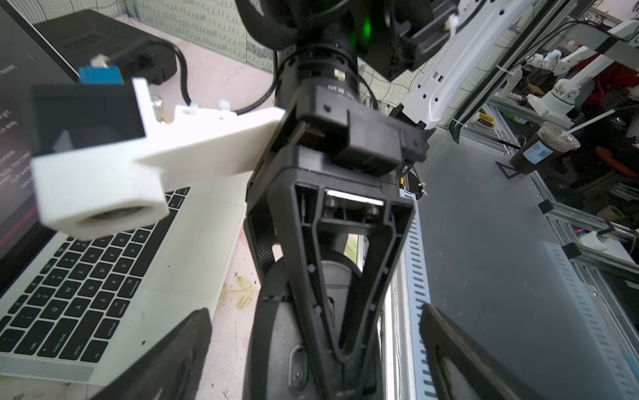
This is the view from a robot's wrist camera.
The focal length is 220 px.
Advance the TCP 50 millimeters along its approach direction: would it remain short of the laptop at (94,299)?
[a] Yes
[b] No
[a]
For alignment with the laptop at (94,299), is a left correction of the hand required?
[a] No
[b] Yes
[b]
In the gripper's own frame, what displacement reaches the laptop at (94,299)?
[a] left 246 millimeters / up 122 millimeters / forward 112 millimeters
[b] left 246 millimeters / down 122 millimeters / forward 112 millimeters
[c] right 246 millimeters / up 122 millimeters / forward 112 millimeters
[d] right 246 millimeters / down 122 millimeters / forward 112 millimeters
[b]
